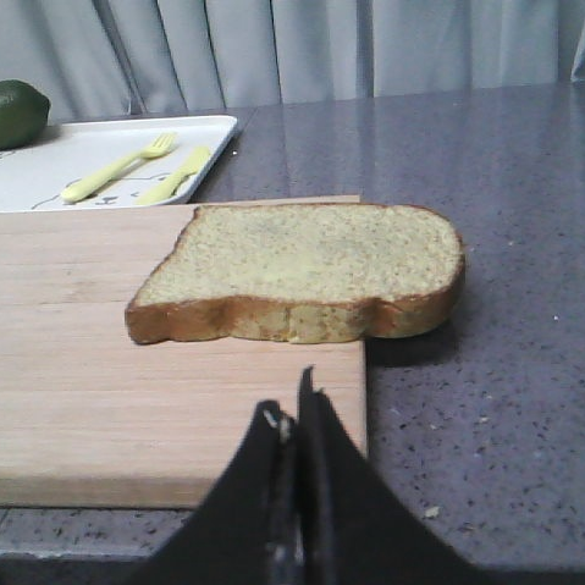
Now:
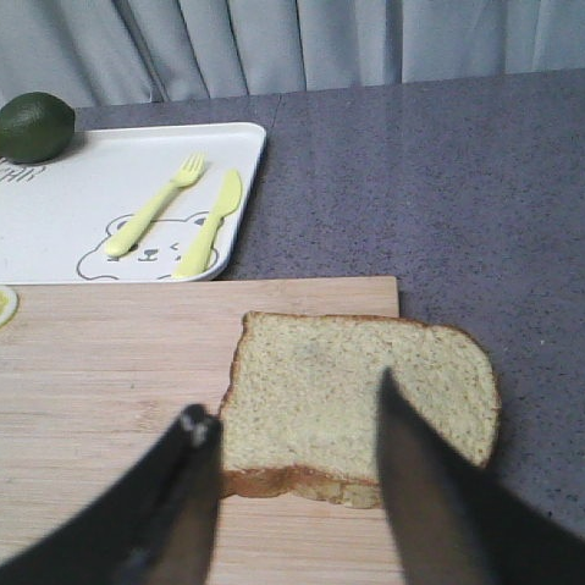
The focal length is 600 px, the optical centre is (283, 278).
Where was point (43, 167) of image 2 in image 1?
[12, 152]
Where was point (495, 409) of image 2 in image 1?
[457, 255]
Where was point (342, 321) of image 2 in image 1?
[299, 207]
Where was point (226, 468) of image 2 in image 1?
[158, 302]
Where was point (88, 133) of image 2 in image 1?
[61, 127]
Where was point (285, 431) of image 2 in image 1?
[228, 276]
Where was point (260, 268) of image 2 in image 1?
hidden
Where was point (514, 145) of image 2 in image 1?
[481, 128]
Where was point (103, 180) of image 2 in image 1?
[71, 156]
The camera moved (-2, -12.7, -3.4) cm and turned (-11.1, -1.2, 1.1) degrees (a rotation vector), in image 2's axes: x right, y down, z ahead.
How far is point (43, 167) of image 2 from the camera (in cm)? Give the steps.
Same point in image 1: (12, 152)
Lens distortion: small
Corrected for the turn = (12, 152) rotated by (11.1, 1.2, -1.1) degrees = (7, 31)
Disparity in y = 31 - 167 = -136 px
Pixels from centre = 31 - 278 = -247 px
Depth = (focal length × move down - pixels from centre × move ahead) / disparity = (600 × (-12.7) - (-247) × (-3.4)) / (-136) = (-7620 - 839.8) / (-136) = -8459.8 / (-136) = 62.2 cm
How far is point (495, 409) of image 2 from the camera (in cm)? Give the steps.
Same point in image 1: (457, 255)
Lens distortion: small
Corrected for the turn = (457, 255) rotated by (11.1, 1.2, -1.1) degrees = (474, 132)
Disparity in y = 132 - 409 = -277 px
Pixels from centre = 132 - 278 = -146 px
Depth = (focal length × move down - pixels from centre × move ahead) / disparity = (600 × (-12.7) - (-146) × (-3.4)) / (-277) = (-7620 - 496.4) / (-277) = -8116.4 / (-277) = 29.3 cm
